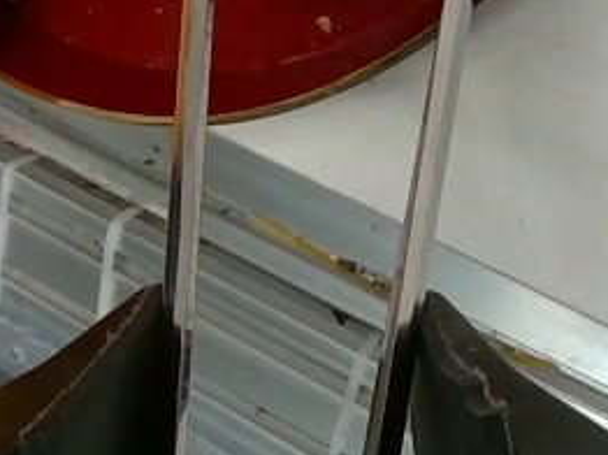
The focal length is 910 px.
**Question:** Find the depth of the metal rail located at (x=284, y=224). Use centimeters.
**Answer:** 29.7

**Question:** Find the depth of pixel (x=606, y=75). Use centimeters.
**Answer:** 22.4

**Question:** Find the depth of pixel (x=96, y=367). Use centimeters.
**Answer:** 10.9

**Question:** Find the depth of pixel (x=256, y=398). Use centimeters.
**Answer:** 32.1

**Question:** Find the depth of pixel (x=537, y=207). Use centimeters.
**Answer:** 24.4

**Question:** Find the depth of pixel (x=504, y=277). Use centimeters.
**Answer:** 25.9

